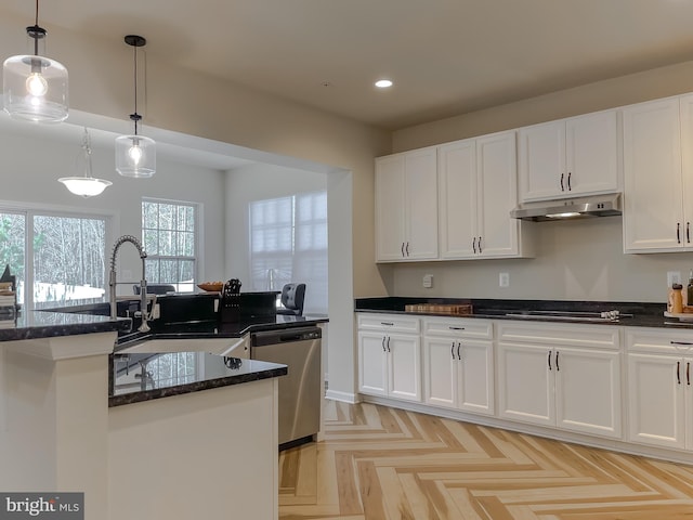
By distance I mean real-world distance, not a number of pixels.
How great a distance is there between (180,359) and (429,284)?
3.53m

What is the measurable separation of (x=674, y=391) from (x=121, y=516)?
3.16 meters

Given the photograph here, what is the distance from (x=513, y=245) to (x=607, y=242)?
69cm

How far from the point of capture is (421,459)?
3.42m

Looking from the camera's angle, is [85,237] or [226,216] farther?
[226,216]

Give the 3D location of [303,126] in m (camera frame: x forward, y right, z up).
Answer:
(4.57, -0.37, 1.15)

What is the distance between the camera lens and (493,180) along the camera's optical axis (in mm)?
4367

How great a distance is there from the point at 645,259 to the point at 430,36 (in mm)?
2249

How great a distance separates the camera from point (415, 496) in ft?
9.41

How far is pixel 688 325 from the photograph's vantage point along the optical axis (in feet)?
10.5

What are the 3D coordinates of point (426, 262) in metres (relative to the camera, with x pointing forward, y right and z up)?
(5.17, 0.77, -0.03)

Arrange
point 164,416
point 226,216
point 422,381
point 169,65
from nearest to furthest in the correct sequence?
point 164,416 < point 169,65 < point 422,381 < point 226,216

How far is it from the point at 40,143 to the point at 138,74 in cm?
330

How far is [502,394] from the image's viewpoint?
13.1 feet

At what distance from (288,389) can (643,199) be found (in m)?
2.73

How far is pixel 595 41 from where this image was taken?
3393 mm

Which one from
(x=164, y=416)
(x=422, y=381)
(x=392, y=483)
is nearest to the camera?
(x=164, y=416)

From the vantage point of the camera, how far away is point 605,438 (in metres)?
3.53

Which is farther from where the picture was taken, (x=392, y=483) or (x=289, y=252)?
(x=289, y=252)

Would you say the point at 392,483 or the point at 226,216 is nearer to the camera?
the point at 392,483

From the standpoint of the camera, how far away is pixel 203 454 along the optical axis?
1564 millimetres

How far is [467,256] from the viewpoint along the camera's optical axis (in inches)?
179

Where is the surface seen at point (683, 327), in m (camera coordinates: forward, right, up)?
(3.19, 2.02, -0.41)
